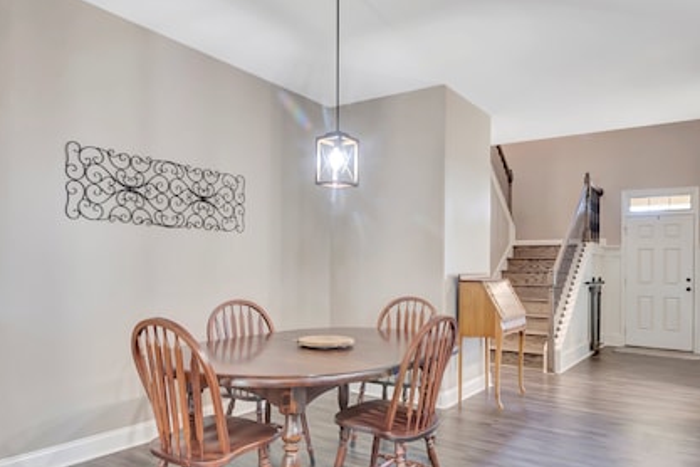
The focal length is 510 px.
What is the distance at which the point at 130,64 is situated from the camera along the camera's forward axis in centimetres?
331

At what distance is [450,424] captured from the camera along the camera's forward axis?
3.65 meters

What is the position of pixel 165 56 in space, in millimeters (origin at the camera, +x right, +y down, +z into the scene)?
(-1235, -1181, 3508)

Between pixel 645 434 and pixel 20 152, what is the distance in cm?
425

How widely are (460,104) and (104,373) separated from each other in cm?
348

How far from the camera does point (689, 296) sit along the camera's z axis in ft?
21.7

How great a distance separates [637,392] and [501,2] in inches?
143

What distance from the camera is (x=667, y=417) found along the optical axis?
3738 mm

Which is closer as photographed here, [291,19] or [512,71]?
[291,19]

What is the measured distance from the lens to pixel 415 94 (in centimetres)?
442

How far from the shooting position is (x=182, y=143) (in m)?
3.59

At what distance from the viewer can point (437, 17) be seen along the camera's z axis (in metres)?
3.19

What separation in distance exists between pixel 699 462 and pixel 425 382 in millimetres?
1996

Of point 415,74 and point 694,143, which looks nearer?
point 415,74

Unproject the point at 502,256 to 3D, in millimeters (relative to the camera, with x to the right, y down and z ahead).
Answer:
(2333, 355, 7634)

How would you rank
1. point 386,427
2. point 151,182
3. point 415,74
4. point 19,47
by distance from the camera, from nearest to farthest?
1. point 386,427
2. point 19,47
3. point 151,182
4. point 415,74

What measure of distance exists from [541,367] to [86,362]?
4484 mm

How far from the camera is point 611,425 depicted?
356cm

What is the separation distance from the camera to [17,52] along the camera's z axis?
110 inches

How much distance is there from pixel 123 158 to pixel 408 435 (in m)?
2.41

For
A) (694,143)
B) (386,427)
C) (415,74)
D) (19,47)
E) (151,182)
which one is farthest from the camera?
(694,143)

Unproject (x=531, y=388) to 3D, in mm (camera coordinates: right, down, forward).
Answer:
(1713, 1468, 4650)

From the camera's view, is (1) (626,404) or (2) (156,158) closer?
(2) (156,158)
